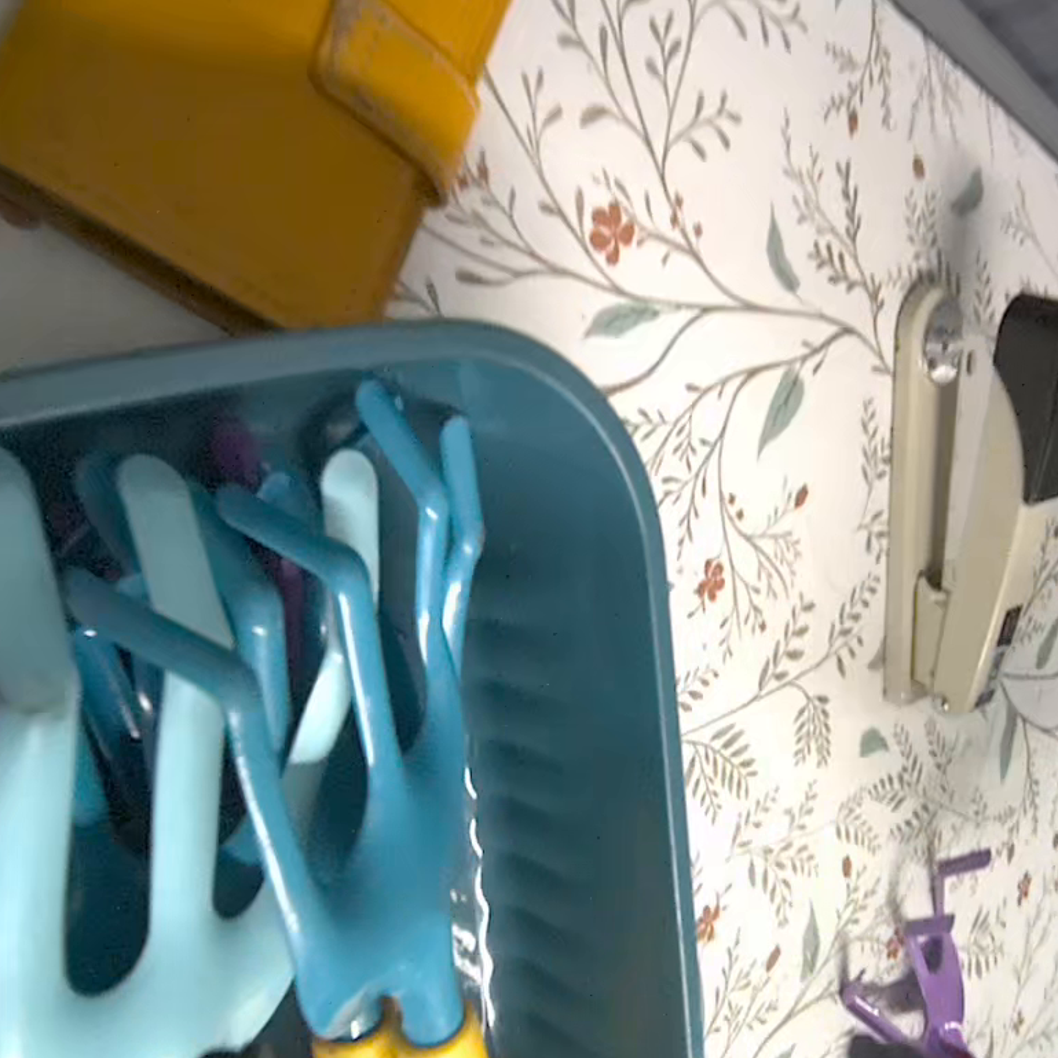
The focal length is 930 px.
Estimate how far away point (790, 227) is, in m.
0.295
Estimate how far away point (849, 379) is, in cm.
32.7
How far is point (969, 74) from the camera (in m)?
0.350
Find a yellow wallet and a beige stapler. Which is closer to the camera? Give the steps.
Yellow wallet: at (223, 102), depth ≈ 16.5 cm
Beige stapler: at (956, 584), depth ≈ 34.3 cm
Comparison: 16.5 < 34.3
Closer: yellow wallet
